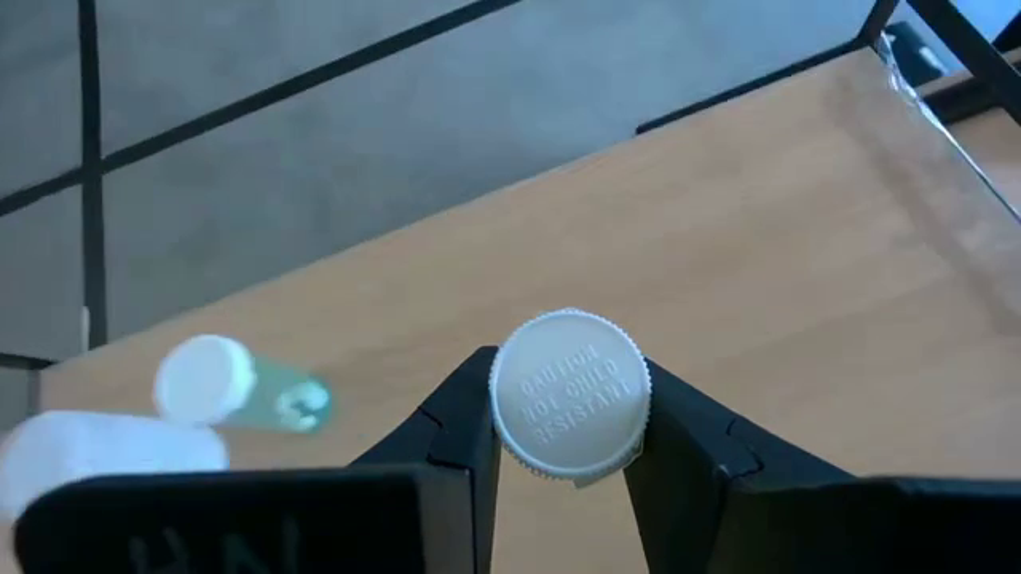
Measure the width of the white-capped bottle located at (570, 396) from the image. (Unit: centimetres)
2.7 cm

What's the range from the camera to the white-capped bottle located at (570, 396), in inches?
3.3 in

